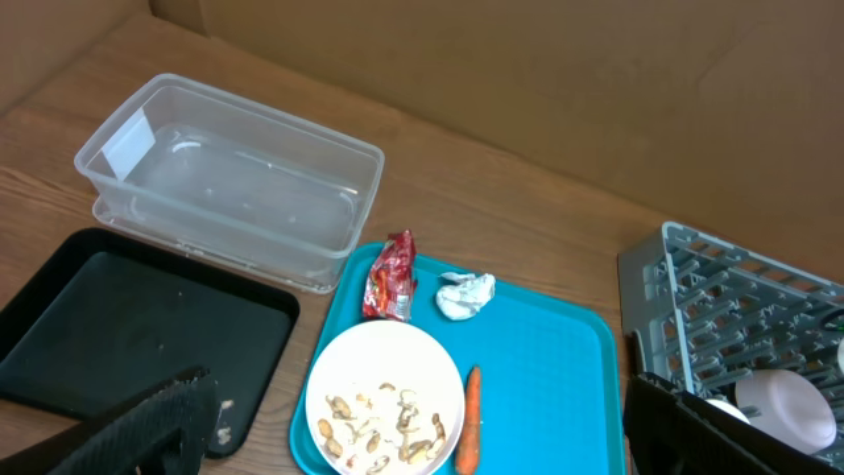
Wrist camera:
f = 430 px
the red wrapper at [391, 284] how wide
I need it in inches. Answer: 2.3in
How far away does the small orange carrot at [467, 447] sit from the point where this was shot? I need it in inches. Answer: 19.0in
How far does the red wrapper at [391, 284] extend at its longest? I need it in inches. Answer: 4.5in
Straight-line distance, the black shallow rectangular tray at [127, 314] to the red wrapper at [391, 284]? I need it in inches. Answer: 12.0in
